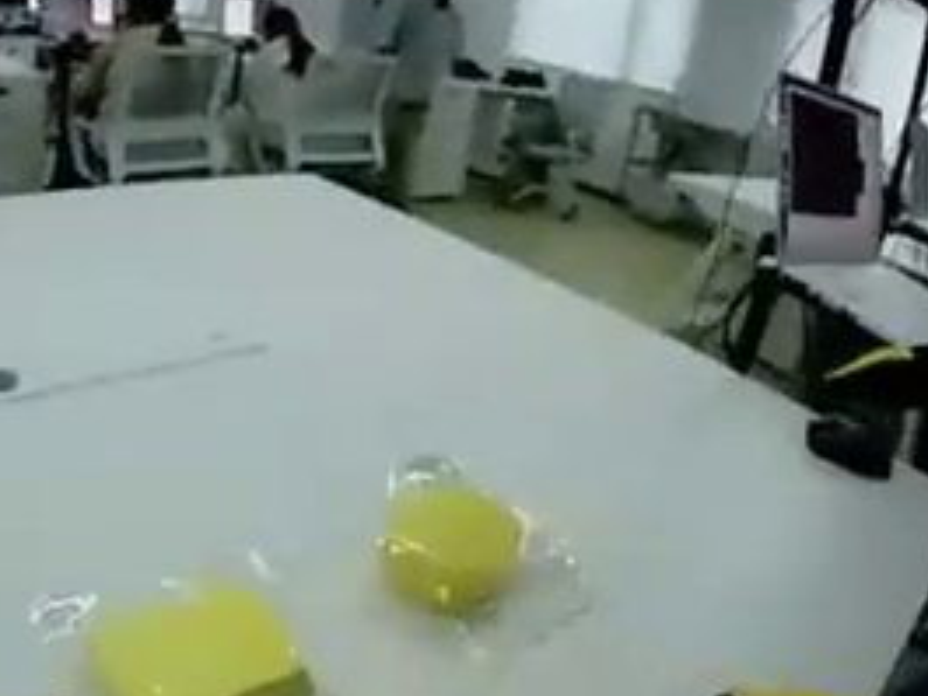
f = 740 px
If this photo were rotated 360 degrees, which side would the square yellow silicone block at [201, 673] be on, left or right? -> left
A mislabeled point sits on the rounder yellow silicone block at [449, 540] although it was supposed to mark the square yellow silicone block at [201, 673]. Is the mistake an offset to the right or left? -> right
